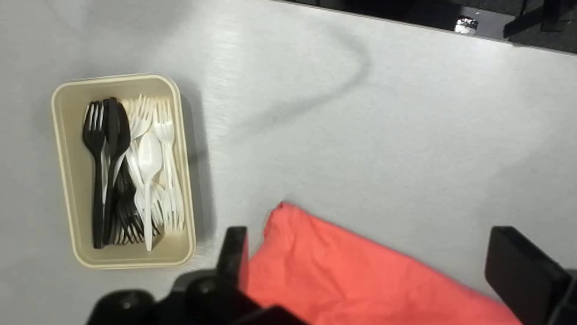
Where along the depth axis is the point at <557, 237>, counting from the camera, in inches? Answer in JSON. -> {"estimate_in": 20.2}
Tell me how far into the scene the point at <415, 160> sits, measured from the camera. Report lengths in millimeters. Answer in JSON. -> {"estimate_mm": 521}
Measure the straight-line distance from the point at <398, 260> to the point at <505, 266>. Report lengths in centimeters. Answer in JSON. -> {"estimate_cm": 39.3}
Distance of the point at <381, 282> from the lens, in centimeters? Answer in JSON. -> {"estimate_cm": 52.7}
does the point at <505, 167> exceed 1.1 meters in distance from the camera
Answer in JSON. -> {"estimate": false}
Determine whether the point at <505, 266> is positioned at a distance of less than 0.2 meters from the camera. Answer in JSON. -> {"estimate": true}
